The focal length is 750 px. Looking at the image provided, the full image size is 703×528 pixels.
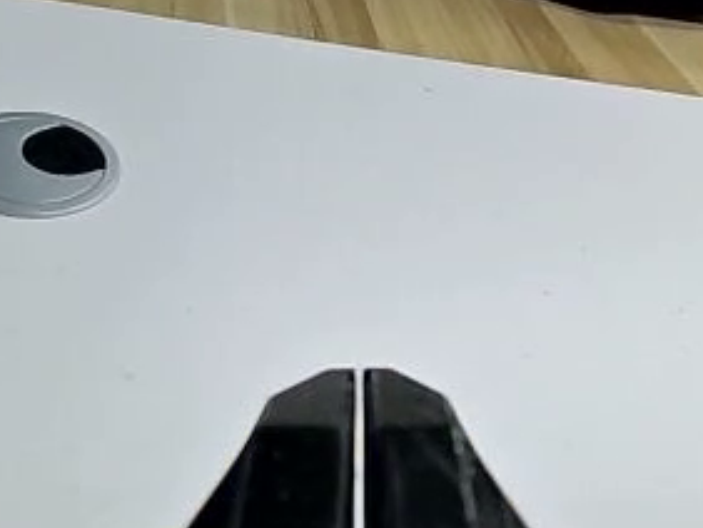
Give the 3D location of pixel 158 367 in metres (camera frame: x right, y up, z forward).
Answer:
(-0.058, -0.031, 0.223)

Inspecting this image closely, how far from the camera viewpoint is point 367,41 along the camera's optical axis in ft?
1.49

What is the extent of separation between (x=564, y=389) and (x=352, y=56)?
8.58 inches

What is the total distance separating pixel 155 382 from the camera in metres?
0.22

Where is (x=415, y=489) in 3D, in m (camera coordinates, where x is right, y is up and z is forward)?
(0.006, -0.022, 0.072)

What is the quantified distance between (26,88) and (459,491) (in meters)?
0.29

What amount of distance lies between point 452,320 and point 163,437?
11.3cm

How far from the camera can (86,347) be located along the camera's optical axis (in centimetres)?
22.3

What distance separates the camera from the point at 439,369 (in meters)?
0.25

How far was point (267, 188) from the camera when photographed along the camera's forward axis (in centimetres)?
30.0

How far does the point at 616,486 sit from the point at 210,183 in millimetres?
181

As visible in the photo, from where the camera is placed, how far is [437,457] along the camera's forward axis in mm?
76

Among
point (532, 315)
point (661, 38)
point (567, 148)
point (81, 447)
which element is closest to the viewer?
point (81, 447)

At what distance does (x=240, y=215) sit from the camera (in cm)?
28.5

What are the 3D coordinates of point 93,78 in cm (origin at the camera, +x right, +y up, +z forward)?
(-11.1, 7.9, 32.8)

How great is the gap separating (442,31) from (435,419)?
0.45 m

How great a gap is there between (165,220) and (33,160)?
5.5 cm

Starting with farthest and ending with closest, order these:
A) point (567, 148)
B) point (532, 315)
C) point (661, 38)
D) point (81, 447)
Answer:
point (661, 38) > point (567, 148) > point (532, 315) > point (81, 447)

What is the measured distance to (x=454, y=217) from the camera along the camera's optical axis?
316mm

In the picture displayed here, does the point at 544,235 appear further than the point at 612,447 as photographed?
Yes

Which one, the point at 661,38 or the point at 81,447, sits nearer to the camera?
the point at 81,447

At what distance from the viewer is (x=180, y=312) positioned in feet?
0.79

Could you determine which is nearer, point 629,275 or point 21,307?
point 21,307
